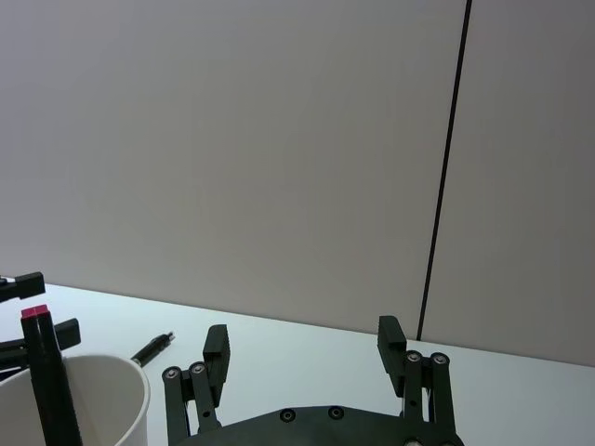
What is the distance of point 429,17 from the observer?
0.310 meters

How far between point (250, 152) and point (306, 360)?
23.6 cm

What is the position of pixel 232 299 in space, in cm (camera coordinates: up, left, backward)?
(-9.8, 8.0, -46.8)

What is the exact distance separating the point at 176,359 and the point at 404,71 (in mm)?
379

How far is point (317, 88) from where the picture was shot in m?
0.353

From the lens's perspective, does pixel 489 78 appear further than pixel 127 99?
No

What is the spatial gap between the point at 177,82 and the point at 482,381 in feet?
1.478

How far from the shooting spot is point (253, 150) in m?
0.392

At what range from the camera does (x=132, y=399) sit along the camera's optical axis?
0.725ft

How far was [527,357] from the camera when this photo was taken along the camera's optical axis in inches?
15.91

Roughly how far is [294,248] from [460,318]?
0.200m

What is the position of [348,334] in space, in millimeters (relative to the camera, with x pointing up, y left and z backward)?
(-134, -63, -437)

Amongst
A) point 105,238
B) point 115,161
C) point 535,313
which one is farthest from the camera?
point 105,238

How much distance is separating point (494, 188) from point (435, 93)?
0.106 m

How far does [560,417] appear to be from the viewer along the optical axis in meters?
0.347

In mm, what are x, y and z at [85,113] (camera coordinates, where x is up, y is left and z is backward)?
(128, 245, -425)

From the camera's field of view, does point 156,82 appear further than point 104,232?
No

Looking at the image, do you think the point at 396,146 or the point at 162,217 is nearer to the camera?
the point at 396,146

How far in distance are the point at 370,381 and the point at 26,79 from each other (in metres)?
0.519

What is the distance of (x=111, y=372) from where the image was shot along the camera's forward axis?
228mm

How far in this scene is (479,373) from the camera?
388 mm

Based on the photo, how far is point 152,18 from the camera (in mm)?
368

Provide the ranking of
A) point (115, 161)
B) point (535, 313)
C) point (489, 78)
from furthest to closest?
point (115, 161) > point (535, 313) > point (489, 78)
